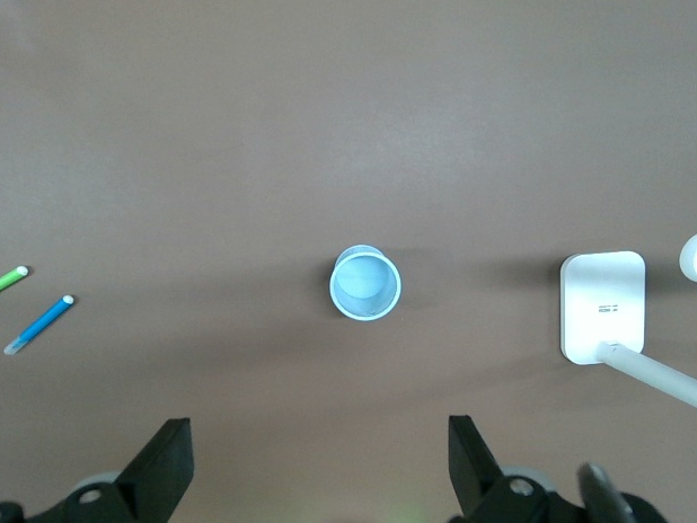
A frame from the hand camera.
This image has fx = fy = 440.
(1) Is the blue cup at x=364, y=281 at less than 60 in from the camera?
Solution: Yes.
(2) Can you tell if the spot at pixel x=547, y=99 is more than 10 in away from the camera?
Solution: Yes.
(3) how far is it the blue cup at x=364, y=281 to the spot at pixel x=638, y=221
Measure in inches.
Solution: Approx. 16.3 in.
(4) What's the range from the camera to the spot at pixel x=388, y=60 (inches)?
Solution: Approx. 24.0 in.
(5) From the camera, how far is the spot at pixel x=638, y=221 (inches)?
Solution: Approx. 25.2 in.
